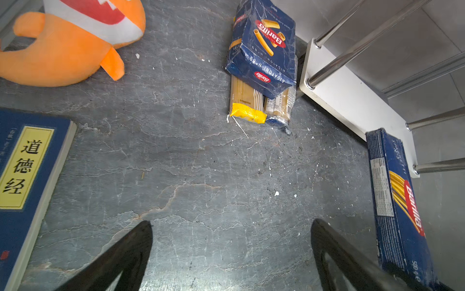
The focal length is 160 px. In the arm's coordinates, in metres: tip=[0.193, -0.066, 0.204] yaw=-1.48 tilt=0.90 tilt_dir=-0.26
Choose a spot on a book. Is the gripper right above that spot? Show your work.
Book: pixel (39, 132)
Spot straight below the gripper: (182, 215)
Offset right in the image ~ -0.188 m
Offset up in the image ~ 0.096 m
Image right, in the arm's axes = (cos(yaw), sin(yaw)) = (cos(-1.48), sin(-1.48)) = (0.091, -0.996)
Image up, in the arm's axes = (-sin(yaw), cos(yaw)) = (0.996, 0.091)
Move = offset right * image right + offset up * image up = -0.188 * (0.091, -0.996) + 0.096 * (0.996, 0.091) = (0.079, 0.196) m
Target = tip + move = (0.193, -0.066) + (0.079, 0.196) = (0.272, 0.130) m
Distance to move = sqrt(0.079**2 + 0.196**2) = 0.211 m
Lined up (within 0.02 m)? 0.211 >= 0.02, so no
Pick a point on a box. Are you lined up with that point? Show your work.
Box: pixel (260, 61)
Spot straight below the gripper: (182, 215)
Offset right in the image ~ 0.105 m
Offset up in the image ~ 0.248 m
Image right, in the arm's axes = (cos(yaw), sin(yaw)) = (cos(-1.48), sin(-1.48)) = (0.091, -0.996)
Image up, in the arm's axes = (-sin(yaw), cos(yaw)) = (0.996, 0.091)
Move = offset right * image right + offset up * image up = 0.105 * (0.091, -0.996) + 0.248 * (0.996, 0.091) = (0.257, -0.082) m
Target = tip + move = (0.193, -0.066) + (0.257, -0.082) = (0.450, -0.148) m
Distance to move = sqrt(0.257**2 + (-0.082)**2) = 0.270 m
Lined up (within 0.02 m)? 0.270 >= 0.02, so no
